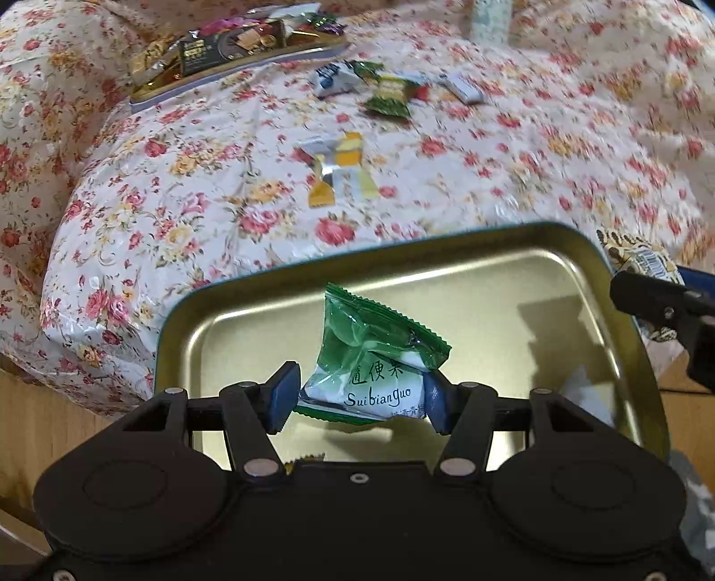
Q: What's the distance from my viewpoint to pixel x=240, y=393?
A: 9.5 centimetres or so.
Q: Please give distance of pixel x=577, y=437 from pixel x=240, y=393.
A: That's roughly 9.5 centimetres.
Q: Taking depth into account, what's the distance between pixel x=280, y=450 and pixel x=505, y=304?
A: About 17.6 centimetres, straight-line.
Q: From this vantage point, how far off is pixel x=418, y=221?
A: Maybe 22.9 centimetres.
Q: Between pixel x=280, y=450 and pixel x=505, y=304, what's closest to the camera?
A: Pixel x=280, y=450 sits closer.
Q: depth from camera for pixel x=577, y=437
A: 6.1 centimetres.
